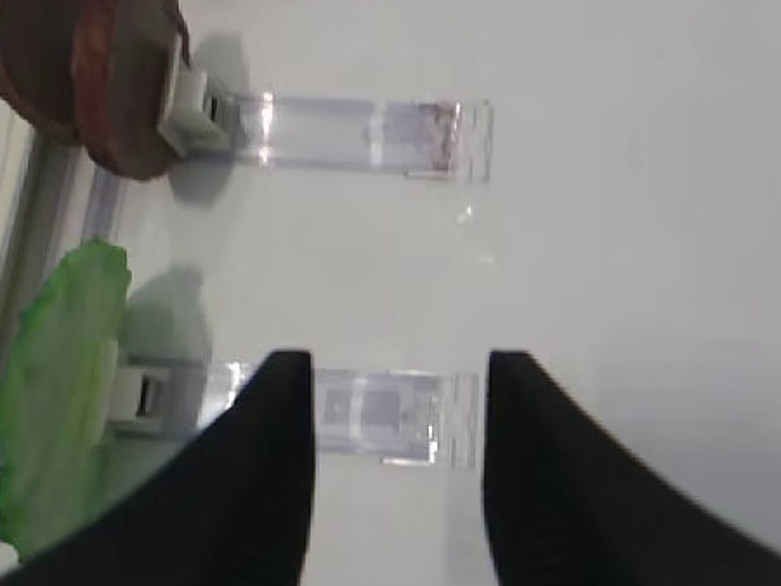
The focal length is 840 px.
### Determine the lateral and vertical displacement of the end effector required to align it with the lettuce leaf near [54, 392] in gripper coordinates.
left 113 mm; down 85 mm

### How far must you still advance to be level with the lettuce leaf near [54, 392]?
about 137 mm

